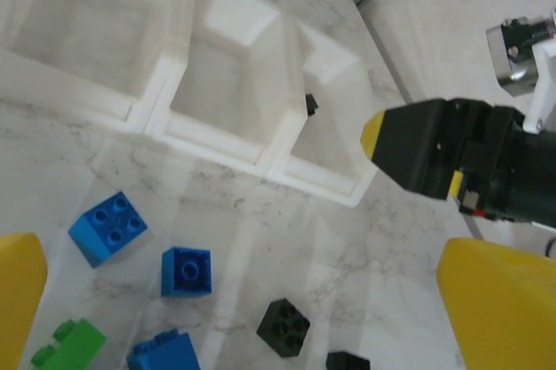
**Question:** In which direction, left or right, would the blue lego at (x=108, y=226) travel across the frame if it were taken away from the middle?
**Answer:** left

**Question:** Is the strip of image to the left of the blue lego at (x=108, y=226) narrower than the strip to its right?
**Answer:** yes

